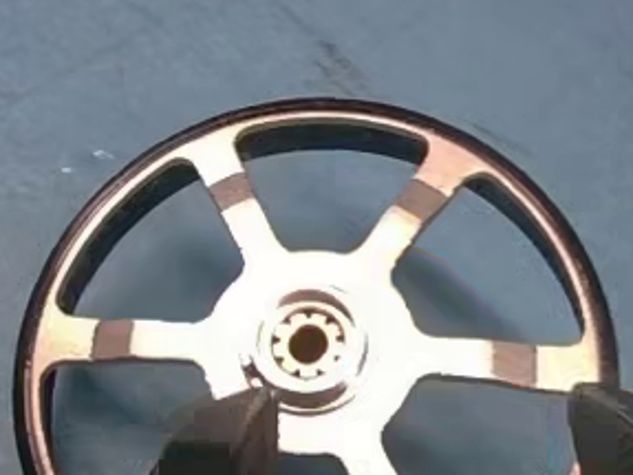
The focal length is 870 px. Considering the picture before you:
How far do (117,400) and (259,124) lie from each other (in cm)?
5.2

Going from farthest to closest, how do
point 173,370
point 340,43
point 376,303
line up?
point 340,43
point 173,370
point 376,303

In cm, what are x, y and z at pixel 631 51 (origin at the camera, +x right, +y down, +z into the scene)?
(8.2, -4.8, 23.0)

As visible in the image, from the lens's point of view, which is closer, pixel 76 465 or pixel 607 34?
pixel 76 465

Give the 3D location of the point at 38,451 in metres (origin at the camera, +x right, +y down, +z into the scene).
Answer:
(-0.039, 0.030, 0.120)

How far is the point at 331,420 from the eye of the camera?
11.2 cm

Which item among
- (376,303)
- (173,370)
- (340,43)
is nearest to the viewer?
(376,303)

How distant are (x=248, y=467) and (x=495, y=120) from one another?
0.14m

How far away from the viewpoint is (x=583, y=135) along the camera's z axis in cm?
20.7

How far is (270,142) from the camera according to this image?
13.1cm

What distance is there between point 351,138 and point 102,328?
0.145 ft

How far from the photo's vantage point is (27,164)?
17.0 centimetres

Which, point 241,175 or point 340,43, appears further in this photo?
point 340,43

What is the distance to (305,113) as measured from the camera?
12.7 centimetres

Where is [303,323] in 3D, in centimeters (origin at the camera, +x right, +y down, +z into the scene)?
(-0.2, 1.2, 11.6)

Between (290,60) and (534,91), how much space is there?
0.06 m

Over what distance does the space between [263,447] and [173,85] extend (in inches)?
4.70

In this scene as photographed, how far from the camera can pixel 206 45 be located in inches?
7.88

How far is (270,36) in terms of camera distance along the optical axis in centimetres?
20.6

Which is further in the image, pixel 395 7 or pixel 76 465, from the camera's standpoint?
pixel 395 7

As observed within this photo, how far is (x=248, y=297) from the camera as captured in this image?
11.7cm

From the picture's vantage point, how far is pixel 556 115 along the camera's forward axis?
21.0 centimetres
